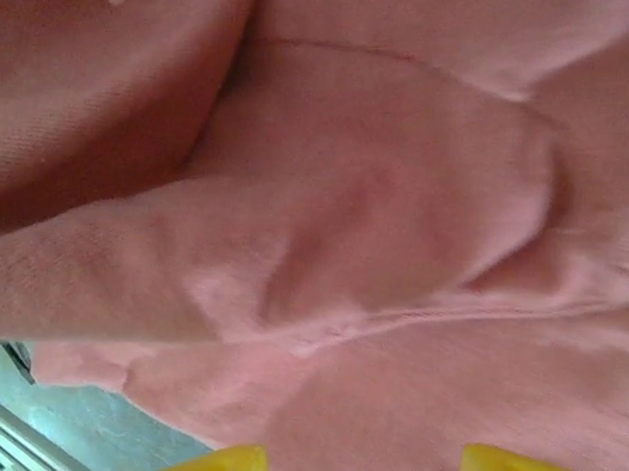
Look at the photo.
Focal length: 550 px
**Question:** camera-to-pixel [13, 385] minus camera-to-pixel [346, 249]?
[1] 187 mm
[2] 303 mm
**Answer:** 2

**Question:** distance camera pixel [532, 18]
[1] 28 mm
[2] 50 mm
[3] 87 mm
[4] 154 mm
**Answer:** 3

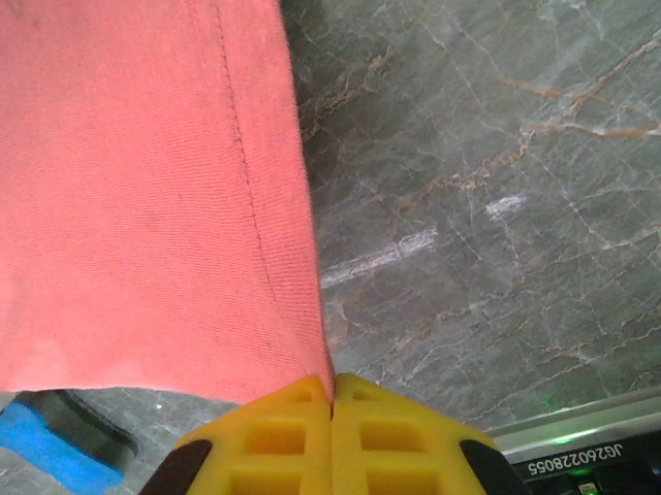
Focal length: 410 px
**Question:** camera-to-pixel [253, 337] minus camera-to-pixel [347, 47]?
[1] 56 mm
[2] 32 mm
[3] 18 mm
**Answer:** 2

**Question:** distance camera pixel [287, 443]
[1] 110 mm
[2] 47 mm
[3] 72 mm
**Answer:** 3

